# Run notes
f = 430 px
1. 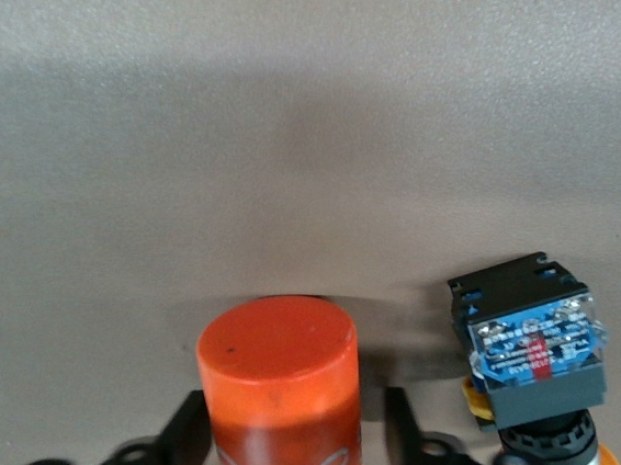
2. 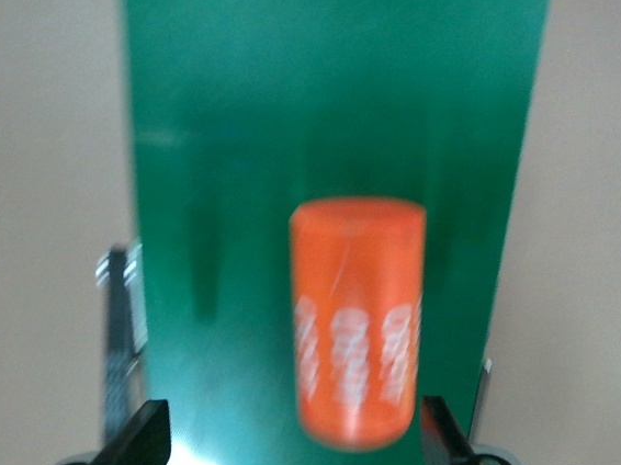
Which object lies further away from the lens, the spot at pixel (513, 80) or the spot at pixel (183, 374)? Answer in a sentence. My answer is the spot at pixel (183, 374).
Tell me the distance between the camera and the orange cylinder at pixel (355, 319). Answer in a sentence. It's 142 mm away.
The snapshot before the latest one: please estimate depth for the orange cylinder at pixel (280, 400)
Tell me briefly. Approximately 105 mm.
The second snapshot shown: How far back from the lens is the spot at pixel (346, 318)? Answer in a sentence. The spot at pixel (346, 318) sits about 142 mm away.
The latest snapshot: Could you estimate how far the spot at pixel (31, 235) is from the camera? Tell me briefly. Roughly 239 mm from the viewpoint.
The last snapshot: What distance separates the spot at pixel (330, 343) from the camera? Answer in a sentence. The camera is 147 mm from the spot at pixel (330, 343).
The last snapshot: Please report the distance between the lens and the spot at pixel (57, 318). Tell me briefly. About 252 mm.
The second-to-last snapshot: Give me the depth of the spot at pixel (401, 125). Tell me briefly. 124 mm, roughly.
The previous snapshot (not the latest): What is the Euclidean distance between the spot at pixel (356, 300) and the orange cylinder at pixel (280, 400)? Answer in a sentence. The distance is about 49 mm.
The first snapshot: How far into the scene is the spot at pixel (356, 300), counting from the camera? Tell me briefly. About 144 mm.
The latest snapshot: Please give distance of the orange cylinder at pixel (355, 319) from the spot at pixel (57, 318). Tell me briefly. Approximately 199 mm.
